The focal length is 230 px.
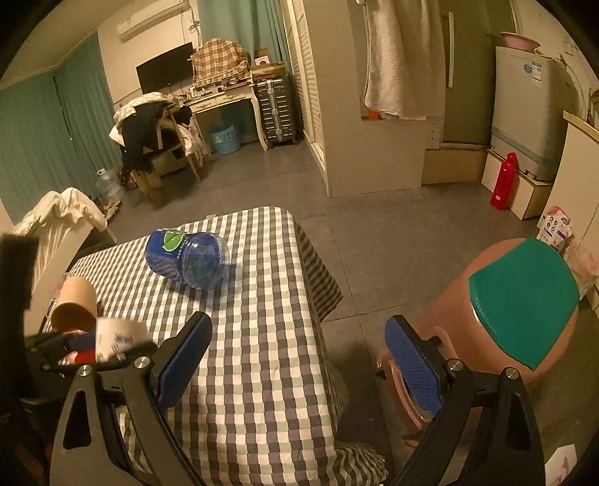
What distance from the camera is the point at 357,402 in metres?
0.575

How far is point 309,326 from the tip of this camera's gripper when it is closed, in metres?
0.106

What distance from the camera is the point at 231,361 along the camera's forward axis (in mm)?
207

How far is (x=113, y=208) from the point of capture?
72.17 inches

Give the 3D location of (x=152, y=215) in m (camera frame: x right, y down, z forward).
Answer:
(-1.196, -0.288, 1.600)

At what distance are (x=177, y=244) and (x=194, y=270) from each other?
0.041 m

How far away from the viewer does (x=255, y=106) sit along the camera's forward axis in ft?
5.978

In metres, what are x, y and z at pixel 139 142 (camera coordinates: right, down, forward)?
(-1.098, -0.746, 1.174)

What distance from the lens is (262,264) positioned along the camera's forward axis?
0.300m

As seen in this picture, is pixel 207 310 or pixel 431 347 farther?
pixel 207 310

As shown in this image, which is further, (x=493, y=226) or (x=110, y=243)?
(x=110, y=243)

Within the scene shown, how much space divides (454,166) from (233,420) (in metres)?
1.695

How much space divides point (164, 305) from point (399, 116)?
128.1 cm

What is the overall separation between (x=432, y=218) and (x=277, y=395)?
1218mm

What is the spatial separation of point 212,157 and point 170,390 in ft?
8.752

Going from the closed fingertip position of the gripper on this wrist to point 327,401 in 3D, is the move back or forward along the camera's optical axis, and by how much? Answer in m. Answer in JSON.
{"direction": "forward", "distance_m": 0.042}

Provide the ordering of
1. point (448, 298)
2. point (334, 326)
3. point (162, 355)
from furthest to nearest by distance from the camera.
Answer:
point (334, 326) → point (448, 298) → point (162, 355)

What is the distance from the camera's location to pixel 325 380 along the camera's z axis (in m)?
0.189

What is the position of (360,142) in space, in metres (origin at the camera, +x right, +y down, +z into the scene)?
(0.322, -0.572, 1.092)

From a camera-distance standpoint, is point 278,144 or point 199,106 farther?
point 278,144

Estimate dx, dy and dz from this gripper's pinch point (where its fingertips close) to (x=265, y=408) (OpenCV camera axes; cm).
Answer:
(-3.0, 10.4, 4.0)

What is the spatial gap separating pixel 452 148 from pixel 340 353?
4.547 ft

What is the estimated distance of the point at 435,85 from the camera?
0.828 metres

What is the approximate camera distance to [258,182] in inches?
64.59

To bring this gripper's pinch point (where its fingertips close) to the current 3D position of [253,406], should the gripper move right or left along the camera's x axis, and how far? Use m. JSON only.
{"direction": "left", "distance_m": 0.042}

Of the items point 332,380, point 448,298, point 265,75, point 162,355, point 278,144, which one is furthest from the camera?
point 278,144

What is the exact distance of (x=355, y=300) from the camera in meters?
0.839
